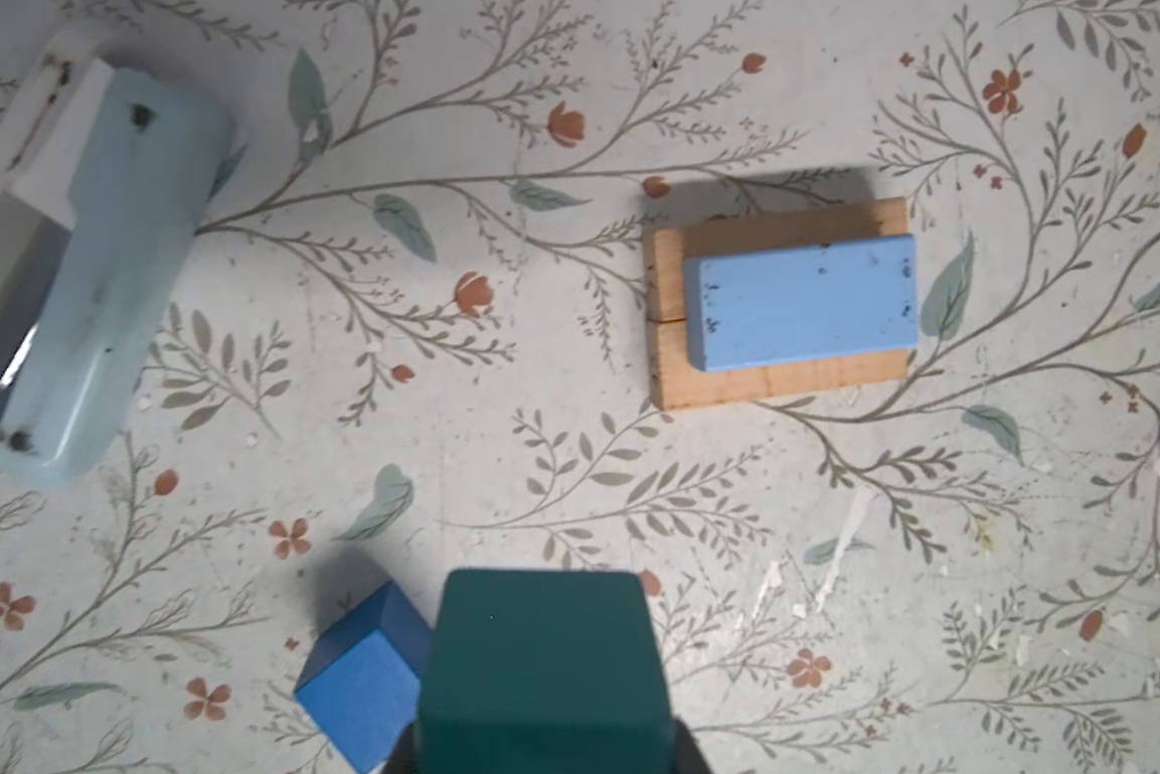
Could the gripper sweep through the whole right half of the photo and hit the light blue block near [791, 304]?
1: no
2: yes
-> 2: yes
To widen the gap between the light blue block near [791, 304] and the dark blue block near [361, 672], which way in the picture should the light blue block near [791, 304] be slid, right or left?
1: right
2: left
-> 1: right
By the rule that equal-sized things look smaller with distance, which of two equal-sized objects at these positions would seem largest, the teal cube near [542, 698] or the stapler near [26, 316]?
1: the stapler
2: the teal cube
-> 2: the teal cube
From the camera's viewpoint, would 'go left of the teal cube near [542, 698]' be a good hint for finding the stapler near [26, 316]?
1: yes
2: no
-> 1: yes
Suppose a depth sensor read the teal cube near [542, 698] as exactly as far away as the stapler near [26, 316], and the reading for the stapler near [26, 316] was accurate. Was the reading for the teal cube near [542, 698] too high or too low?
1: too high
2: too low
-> 1: too high
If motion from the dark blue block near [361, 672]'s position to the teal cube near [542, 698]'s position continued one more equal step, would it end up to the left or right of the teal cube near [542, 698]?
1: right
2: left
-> 1: right
